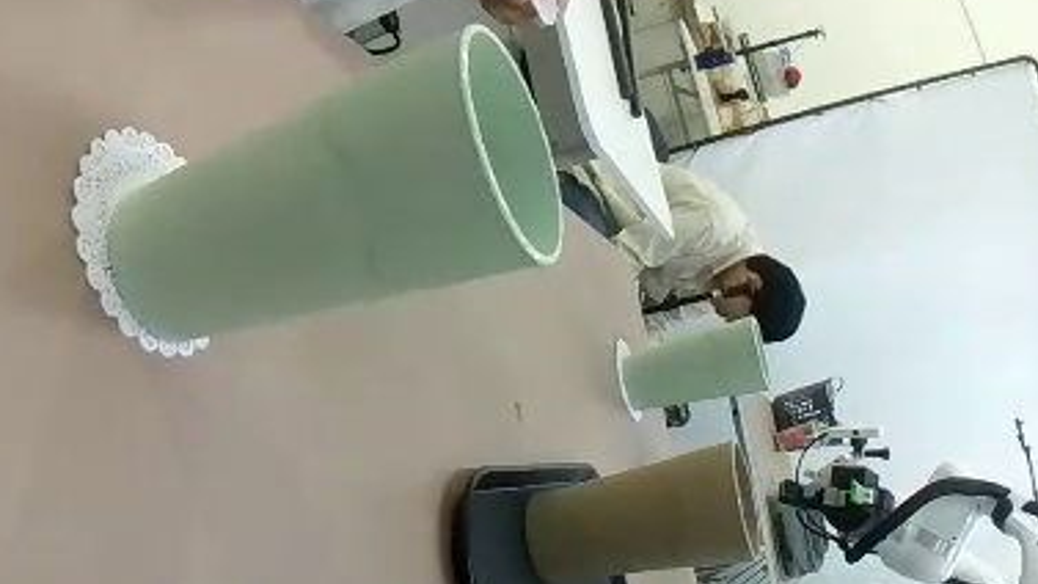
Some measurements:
Plotting raw top-origin pixel (x, y) centers on a standard y-up chart, which point sits nearer the chart's top, the mint cup at (414, 180) or the tan cup at (681, 511)? -> the tan cup
Looking at the front of a transparency of this image, is the tan cup at (681, 511) on the left or right of the mint cup at (414, 180)? -> right
Seen from the camera, in which direction would pushing the mint cup at (414, 180) sideways never bring it nearer to the tan cup at (681, 511): right or left? -> left
